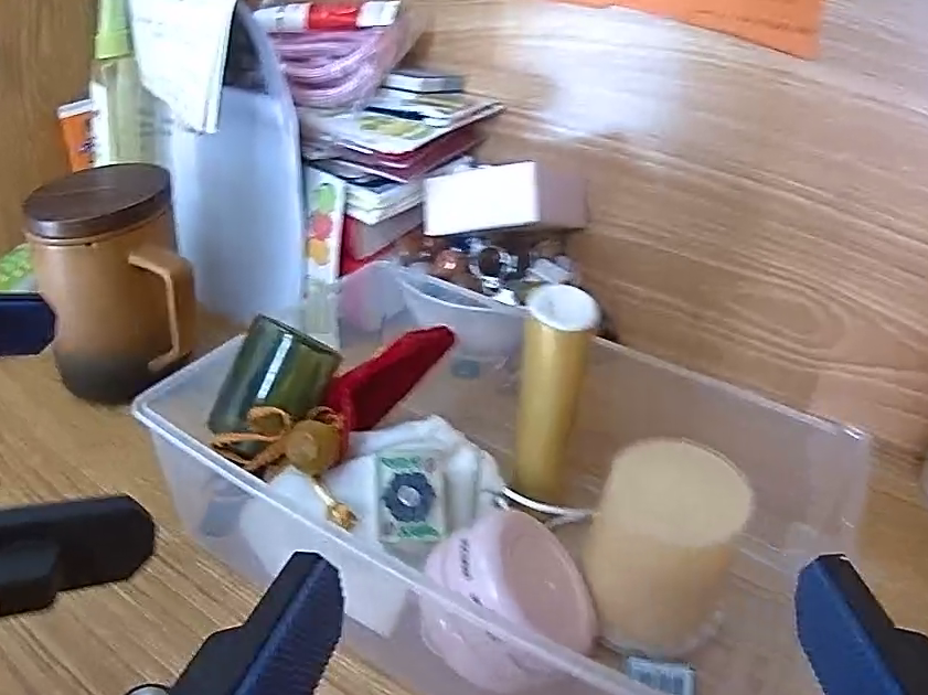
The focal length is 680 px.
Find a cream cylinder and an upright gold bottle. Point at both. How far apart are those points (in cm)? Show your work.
Cream cylinder: at (665, 540), depth: about 22.2 cm
Upright gold bottle: at (552, 388), depth: about 26.4 cm
Offset in the image plane: about 6.3 cm
Depth offset = 26.4 - 22.2 = 4.2 cm
Total distance = sqrt(offset in the image plane^2 + depth offset^2) = sqrt(6.3^2 + 4.2^2) = 7.6 cm
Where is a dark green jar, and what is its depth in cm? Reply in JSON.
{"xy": [274, 372], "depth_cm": 25.2}
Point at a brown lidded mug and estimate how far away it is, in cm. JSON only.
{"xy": [108, 273], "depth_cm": 28.3}
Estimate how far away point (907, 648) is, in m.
0.080
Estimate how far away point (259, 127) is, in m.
0.333
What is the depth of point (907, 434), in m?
0.398
